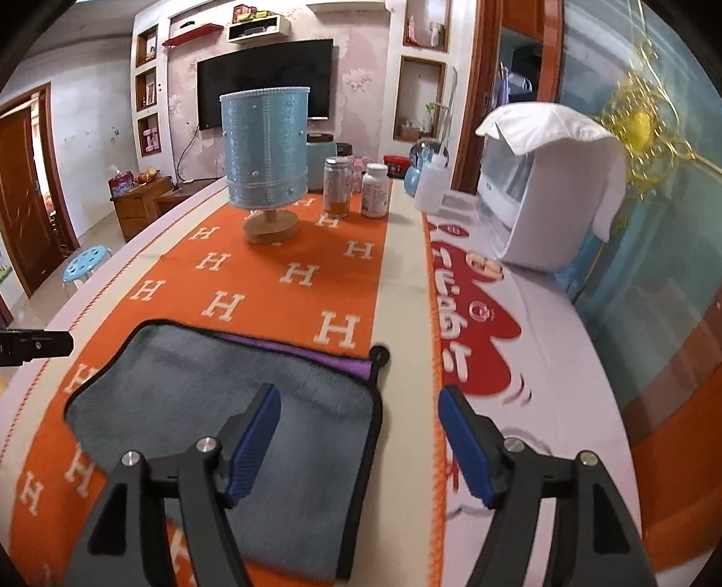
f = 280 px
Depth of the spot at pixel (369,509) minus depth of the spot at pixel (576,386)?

-3.7 inches

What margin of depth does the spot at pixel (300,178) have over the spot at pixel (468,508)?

9.5 inches

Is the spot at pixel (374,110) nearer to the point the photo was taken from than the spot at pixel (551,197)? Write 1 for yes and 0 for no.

0

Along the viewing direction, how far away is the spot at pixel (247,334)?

11.4 inches

